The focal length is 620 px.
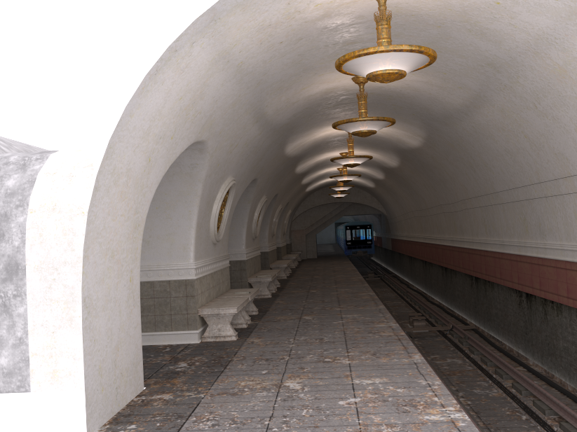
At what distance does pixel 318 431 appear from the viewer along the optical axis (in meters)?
4.99

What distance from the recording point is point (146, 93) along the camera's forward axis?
5.39 m

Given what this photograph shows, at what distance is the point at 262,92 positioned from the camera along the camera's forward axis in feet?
28.2

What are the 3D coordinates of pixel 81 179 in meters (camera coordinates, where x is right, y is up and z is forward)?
(-2.38, 0.42, 7.17)

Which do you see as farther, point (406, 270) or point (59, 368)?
point (406, 270)

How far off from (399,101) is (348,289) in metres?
6.51

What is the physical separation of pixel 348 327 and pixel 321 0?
5646mm

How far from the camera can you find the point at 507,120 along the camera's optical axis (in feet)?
30.5

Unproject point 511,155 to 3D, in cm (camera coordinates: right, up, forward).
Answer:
(369, 100, 1029)

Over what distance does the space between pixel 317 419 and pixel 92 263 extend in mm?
2354

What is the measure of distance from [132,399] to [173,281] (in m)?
3.30

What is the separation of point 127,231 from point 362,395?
111 inches

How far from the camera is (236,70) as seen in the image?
6986 mm

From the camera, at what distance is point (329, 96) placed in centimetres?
1088

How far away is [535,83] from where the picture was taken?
7.57 metres

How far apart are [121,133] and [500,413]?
6.73m

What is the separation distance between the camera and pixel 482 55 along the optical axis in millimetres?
7749

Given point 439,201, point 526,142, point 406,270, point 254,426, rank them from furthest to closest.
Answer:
point 406,270 > point 439,201 > point 526,142 > point 254,426

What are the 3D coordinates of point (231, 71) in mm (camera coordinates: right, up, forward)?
(-637, 1601, 6897)

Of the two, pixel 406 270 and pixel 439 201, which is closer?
pixel 439 201

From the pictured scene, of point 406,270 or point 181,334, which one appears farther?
point 406,270

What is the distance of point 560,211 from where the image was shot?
9238mm

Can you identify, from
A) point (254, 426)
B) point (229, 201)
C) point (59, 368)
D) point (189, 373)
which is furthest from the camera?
point (229, 201)
